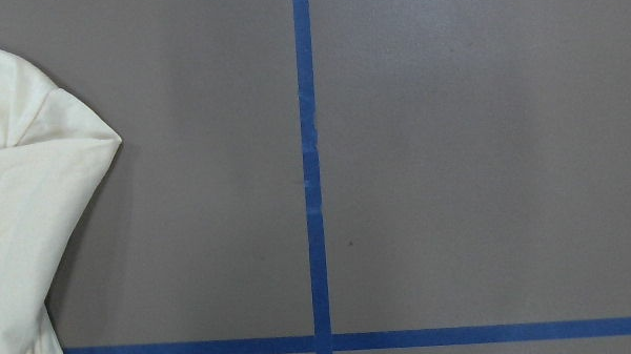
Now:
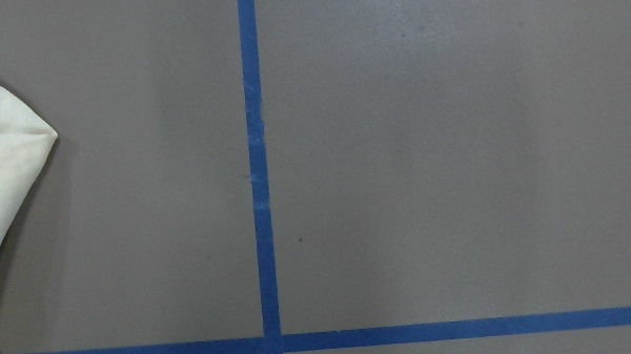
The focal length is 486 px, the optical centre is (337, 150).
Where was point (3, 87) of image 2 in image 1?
[70, 94]
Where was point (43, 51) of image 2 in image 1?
[109, 61]
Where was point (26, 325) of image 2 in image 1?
[88, 319]
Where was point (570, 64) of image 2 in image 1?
[613, 81]
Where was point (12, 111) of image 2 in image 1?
[79, 117]
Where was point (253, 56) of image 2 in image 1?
[308, 68]
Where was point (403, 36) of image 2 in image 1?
[452, 51]
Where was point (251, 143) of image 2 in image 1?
[305, 151]
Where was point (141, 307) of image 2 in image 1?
[198, 304]
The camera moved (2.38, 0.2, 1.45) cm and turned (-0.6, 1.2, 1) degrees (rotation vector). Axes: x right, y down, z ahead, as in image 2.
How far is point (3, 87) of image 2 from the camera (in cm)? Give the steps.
In image 1: (70, 94)
Lens distortion: small
Corrected for the turn = (70, 94) rotated by (0.6, -1.2, -1) degrees = (55, 93)
Disparity in x = 55 − 3 = 52 px
Pixels from centre = 55 − 337 = -282 px
Depth = (focal length × move right − pixels from centre × move ahead) ÷ disparity = (486 × 2.38 − (-282) × 1.45) ÷ 52 = (1156.68 − (-408.9)) ÷ 52 = 1565.58 ÷ 52 = 30.1 cm
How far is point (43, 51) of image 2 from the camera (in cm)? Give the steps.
In image 1: (109, 61)
Lens distortion: small
Corrected for the turn = (109, 61) rotated by (0.6, -1.2, -1) degrees = (94, 59)
Disparity in x = 94 − 43 = 51 px
Pixels from centre = 94 − 337 = -243 px
Depth = (focal length × move right − pixels from centre × move ahead) ÷ disparity = (486 × 2.38 − (-243) × 1.45) ÷ 51 = (1156.68 − (-352.35)) ÷ 51 = 1509.03 ÷ 51 = 29.6 cm
